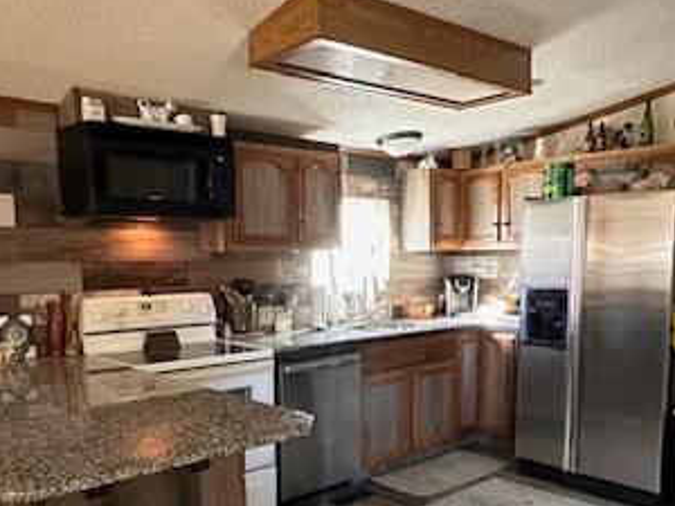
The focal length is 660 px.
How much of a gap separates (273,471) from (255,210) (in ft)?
4.81

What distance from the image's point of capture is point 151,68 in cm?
315

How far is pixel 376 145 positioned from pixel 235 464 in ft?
10.2

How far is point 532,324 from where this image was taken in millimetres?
4049

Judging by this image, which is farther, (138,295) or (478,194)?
(478,194)

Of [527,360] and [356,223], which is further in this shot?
[356,223]

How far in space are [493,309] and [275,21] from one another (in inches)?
122

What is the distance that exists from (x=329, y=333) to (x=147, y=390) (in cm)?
181

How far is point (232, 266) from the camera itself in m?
4.05

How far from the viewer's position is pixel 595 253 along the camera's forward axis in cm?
376

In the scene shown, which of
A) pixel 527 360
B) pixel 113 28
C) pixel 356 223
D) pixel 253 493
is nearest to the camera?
pixel 113 28

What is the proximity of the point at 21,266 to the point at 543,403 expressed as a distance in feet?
9.94

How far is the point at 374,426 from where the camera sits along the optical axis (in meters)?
4.00

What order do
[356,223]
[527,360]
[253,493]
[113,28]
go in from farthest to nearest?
[356,223], [527,360], [253,493], [113,28]

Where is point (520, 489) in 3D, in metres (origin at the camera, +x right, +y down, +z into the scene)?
(1.11, 1.43, 3.79)

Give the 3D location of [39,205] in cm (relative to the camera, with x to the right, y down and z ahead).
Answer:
(-146, -21, 335)

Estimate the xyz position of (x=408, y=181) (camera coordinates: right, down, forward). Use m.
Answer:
(0.54, -0.51, 5.09)

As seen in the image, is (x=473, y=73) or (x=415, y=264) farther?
(x=415, y=264)

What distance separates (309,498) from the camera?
143 inches

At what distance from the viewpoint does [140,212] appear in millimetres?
3244

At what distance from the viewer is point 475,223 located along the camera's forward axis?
5.02 m

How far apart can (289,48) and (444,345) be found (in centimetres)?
248

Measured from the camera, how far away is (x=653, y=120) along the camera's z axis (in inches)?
166
